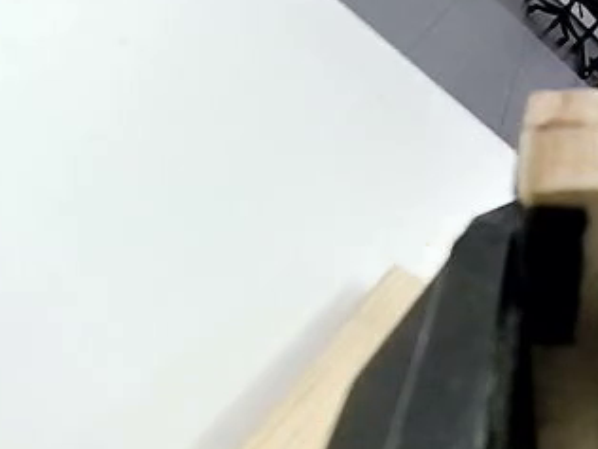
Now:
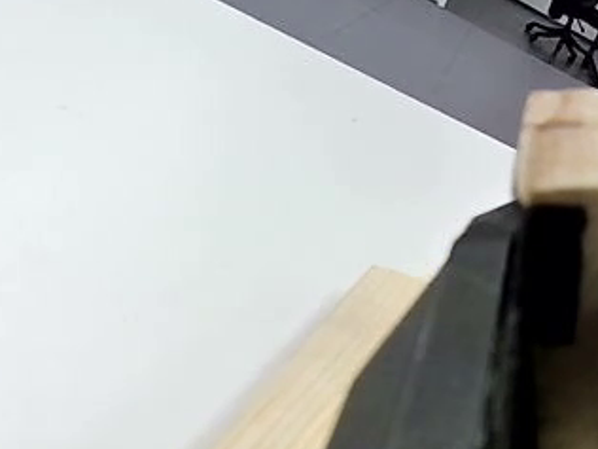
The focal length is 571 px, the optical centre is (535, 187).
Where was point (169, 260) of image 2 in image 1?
[189, 223]
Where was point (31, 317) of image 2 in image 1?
[61, 265]
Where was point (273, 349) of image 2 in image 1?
[274, 332]
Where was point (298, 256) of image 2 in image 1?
[304, 238]
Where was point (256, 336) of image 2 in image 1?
[260, 316]
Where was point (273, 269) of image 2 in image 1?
[281, 249]
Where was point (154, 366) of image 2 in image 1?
[169, 334]
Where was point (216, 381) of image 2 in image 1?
[223, 358]
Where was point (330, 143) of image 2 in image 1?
[345, 119]
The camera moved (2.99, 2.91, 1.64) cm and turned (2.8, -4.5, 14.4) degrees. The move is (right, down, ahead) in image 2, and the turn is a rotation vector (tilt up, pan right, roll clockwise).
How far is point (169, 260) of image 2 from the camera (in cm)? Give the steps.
In image 1: (189, 223)
Lens distortion: small
Corrected for the turn = (189, 223) rotated by (-2.8, 4.5, -14.4) degrees = (267, 325)
Disparity in x = 267 - 169 = 98 px
Pixels from centre = 267 - 535 = -268 px
Depth = (focal length * move right - pixels from centre * move ahead) / disparity = (571 * 2.99 - (-268) * 1.64) / 98 = (1707.29 - (-439.52)) / 98 = 2146.81 / 98 = 21.9 cm
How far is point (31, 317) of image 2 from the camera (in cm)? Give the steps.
In image 1: (61, 265)
Lens distortion: small
Corrected for the turn = (61, 265) rotated by (-2.8, 4.5, -14.4) degrees = (162, 393)
Disparity in x = 162 - 31 = 131 px
Pixels from centre = 162 - 535 = -373 px
Depth = (focal length * move right - pixels from centre * move ahead) / disparity = (571 * 2.99 - (-373) * 1.64) / 131 = (1707.29 - (-611.72)) / 131 = 2319.01 / 131 = 17.7 cm
